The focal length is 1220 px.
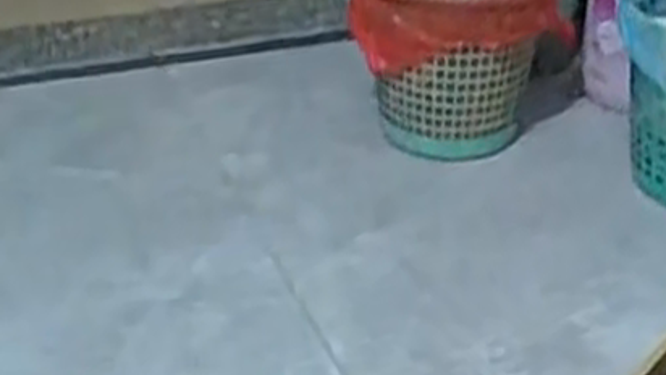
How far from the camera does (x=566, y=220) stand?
1.405 m

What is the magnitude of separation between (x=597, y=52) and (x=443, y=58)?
275mm

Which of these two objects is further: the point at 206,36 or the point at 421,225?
the point at 206,36

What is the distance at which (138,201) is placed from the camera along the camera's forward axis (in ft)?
4.500

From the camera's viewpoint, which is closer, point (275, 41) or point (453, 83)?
point (453, 83)

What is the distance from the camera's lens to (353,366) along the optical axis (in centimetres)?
117.0

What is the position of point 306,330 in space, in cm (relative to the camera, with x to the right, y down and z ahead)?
(-2.6, 14.1, 120.4)

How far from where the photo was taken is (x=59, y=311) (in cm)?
122.2

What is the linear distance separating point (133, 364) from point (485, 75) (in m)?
0.540

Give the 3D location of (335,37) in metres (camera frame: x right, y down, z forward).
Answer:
(0.004, -0.225, 1.843)

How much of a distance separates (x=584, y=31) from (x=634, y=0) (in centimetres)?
19.3

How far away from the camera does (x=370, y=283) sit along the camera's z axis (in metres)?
1.276

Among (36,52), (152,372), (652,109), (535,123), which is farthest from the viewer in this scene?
(36,52)

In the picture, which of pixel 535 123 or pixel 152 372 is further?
pixel 535 123

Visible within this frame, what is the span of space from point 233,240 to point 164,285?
97mm

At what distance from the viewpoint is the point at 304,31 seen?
1.847m

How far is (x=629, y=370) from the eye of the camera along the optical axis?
118.0 centimetres

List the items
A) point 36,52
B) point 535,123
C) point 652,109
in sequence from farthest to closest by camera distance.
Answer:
point 36,52 > point 535,123 > point 652,109

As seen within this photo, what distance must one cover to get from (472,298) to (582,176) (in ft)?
0.943

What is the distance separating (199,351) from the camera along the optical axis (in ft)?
3.875

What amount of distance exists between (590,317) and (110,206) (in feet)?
1.772

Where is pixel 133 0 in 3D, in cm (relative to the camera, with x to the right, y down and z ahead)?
(-30.6, -28.6, 188.1)

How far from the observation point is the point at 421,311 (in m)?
1.249
